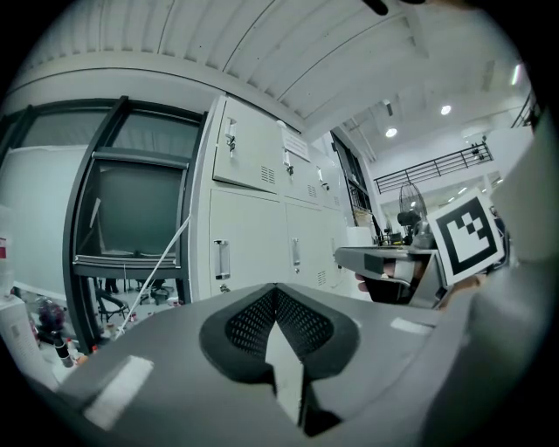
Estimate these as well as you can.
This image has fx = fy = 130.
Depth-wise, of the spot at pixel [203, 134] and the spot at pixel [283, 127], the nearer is the spot at pixel [283, 127].
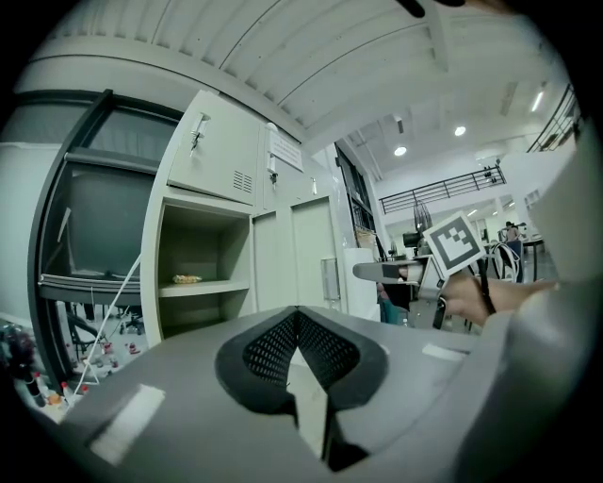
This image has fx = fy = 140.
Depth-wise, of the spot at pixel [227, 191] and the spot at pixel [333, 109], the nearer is the spot at pixel [227, 191].
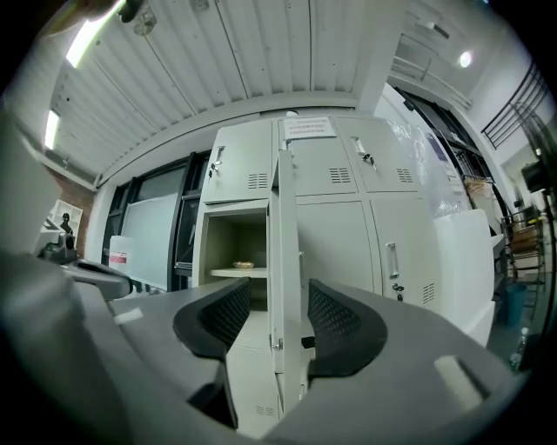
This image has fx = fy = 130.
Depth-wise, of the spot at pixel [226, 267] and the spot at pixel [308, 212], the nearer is the spot at pixel [308, 212].
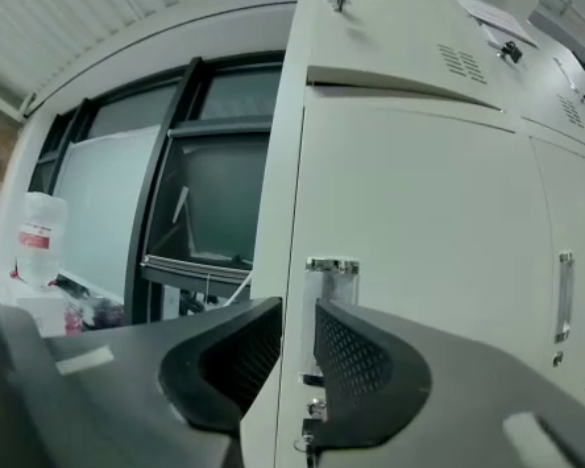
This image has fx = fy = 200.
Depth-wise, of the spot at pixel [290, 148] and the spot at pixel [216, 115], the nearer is the spot at pixel [290, 148].
